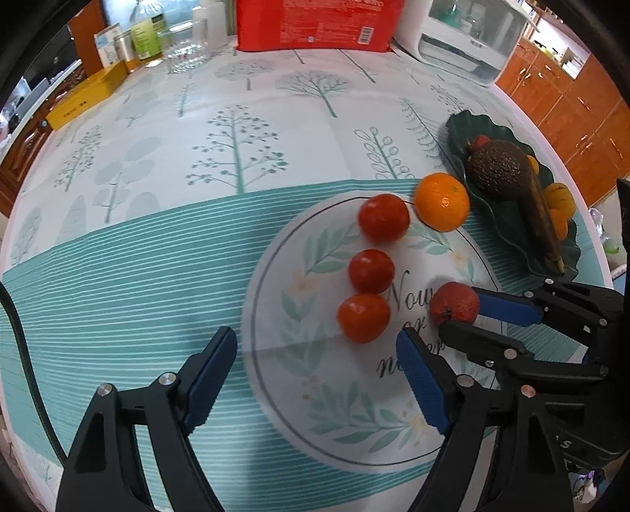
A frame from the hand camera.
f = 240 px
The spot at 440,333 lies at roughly 12.7 centimetres from the camera.
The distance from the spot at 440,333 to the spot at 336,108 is 23.1 centimetres.
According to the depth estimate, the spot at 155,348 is 12.5 centimetres from the camera.
